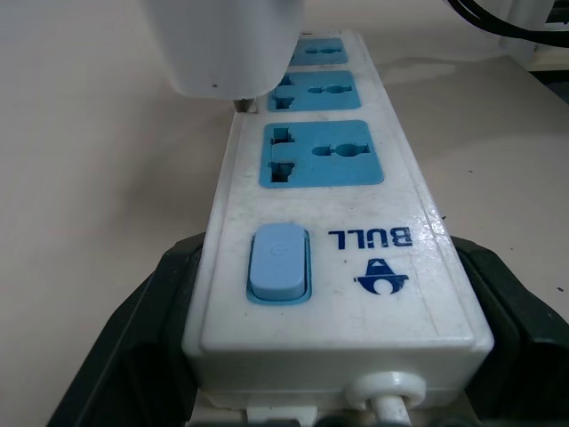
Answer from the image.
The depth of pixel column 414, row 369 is 6.3 cm.
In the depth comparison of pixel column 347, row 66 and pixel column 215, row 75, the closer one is pixel column 215, row 75.
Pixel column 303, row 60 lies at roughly 14.0 cm from the camera.
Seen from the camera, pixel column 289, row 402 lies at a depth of 7.1 cm.
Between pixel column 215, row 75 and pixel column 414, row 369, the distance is 6.5 cm.
